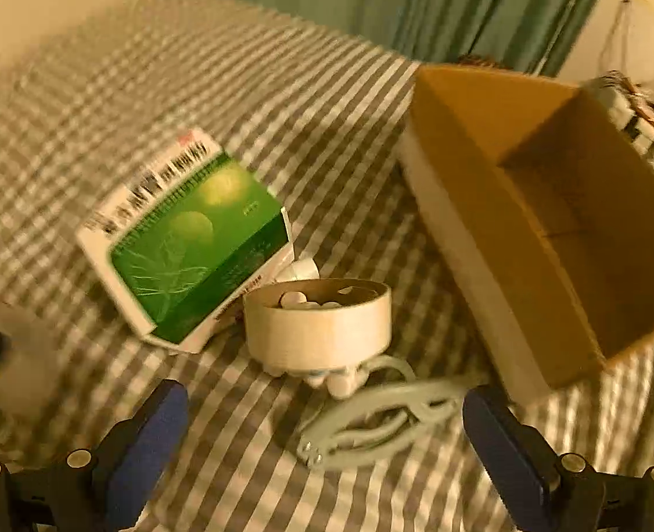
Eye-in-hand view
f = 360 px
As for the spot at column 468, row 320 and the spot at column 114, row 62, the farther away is the spot at column 114, row 62.
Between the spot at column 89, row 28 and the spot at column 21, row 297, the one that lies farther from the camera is the spot at column 89, row 28.
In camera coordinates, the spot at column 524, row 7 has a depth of 1.309 m.
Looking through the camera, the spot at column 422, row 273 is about 0.249 m away.
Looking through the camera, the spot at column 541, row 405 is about 0.197 m away.
